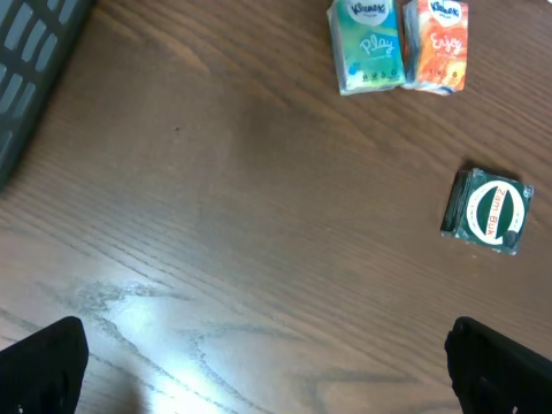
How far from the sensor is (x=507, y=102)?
35.6 cm

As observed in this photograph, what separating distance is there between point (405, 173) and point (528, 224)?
13.5 cm

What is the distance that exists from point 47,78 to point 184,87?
0.336 ft

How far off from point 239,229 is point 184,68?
0.144 metres

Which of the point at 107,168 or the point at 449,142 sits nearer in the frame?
the point at 107,168

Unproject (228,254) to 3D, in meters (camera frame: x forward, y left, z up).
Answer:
(0.322, 0.041, -0.041)

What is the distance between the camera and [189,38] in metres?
0.312

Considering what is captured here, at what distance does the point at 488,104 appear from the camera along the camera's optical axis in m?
0.354

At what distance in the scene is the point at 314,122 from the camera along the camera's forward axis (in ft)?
1.082

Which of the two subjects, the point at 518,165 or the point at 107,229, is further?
the point at 518,165

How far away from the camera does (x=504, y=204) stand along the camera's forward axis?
332 millimetres

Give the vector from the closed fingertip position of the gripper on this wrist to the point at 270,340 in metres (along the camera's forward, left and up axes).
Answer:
(0.235, 0.001, -0.085)

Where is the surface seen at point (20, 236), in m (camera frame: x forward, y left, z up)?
(0.297, 0.210, -0.024)

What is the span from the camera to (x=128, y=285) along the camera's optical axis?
1.019 ft

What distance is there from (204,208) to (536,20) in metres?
0.358

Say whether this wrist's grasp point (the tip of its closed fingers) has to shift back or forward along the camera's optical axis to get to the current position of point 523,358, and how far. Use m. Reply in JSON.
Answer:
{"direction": "back", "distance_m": 0.024}

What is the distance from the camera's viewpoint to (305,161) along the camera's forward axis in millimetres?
330

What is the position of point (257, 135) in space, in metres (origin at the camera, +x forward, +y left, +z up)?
(0.323, 0.017, 0.062)

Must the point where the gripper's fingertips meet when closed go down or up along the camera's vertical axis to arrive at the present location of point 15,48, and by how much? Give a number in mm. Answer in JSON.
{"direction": "up", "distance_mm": 126}

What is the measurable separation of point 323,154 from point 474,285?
0.191m

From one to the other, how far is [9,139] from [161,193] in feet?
0.373

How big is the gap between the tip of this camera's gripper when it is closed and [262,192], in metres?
0.235

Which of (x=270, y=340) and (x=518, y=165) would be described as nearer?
(x=270, y=340)

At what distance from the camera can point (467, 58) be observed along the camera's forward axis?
34.9 cm

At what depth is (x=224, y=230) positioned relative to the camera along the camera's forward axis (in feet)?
1.054
